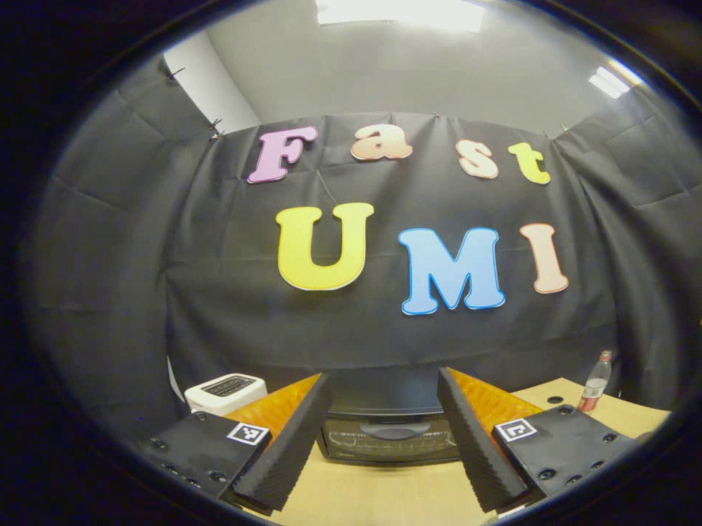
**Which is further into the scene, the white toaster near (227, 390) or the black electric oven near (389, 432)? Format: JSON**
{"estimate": "white toaster"}

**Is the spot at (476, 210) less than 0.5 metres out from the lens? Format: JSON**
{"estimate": false}

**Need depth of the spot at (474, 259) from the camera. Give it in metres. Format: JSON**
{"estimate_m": 0.720}

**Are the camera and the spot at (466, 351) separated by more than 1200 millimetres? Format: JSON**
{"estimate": false}

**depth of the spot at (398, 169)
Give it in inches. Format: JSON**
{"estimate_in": 34.1}

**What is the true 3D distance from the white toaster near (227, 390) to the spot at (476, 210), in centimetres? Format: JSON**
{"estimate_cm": 103.9}

